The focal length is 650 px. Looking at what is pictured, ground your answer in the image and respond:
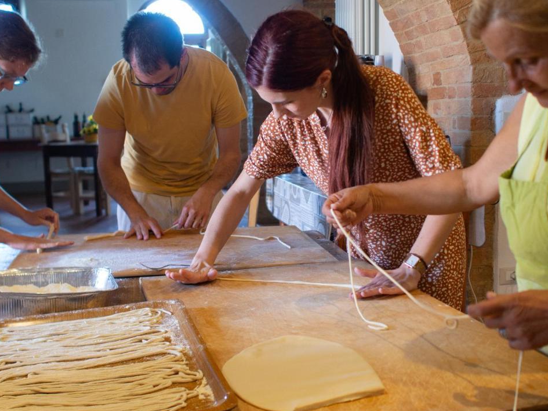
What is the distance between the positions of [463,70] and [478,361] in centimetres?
252

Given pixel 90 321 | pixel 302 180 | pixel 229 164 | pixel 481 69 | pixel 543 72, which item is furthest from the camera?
pixel 302 180

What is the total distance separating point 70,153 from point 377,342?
277 inches

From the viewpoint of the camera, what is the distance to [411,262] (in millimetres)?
1762

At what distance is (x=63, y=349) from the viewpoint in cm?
138

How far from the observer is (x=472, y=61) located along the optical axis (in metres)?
3.37

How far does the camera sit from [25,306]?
5.36 feet

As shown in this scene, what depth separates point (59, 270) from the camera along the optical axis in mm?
1924

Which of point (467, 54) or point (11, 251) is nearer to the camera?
point (11, 251)

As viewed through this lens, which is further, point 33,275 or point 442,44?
point 442,44

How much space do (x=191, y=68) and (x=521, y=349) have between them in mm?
2070

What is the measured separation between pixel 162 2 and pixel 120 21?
2.62ft

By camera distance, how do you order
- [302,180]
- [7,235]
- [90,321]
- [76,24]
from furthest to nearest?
[76,24] > [302,180] > [7,235] > [90,321]

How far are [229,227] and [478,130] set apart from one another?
6.25 feet

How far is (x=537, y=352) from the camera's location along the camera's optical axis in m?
1.28

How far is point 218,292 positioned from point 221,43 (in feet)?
18.4

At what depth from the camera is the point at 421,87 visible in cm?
395

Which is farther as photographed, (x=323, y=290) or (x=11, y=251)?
(x=11, y=251)

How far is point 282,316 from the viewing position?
158cm

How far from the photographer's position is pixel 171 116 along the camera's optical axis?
2.75m

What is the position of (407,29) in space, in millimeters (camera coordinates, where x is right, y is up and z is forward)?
(810, 1066, 3849)

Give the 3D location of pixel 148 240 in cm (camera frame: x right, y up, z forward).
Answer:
(-49, -14, 253)

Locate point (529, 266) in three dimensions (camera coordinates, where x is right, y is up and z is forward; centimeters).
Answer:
(48, -12, 120)
